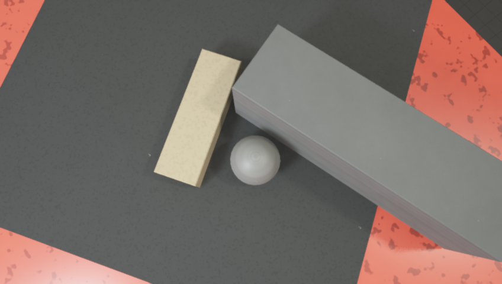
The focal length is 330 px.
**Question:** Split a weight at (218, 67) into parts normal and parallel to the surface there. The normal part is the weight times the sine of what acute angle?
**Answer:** 90°.

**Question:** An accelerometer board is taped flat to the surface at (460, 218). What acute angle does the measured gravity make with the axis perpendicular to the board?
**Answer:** 0°.

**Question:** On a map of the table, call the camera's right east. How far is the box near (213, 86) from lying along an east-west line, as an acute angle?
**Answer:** 71°.

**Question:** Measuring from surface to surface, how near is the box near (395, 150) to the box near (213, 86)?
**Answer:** 0.8 centimeters.

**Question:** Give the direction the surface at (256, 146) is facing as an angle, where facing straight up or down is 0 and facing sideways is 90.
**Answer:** 25°.

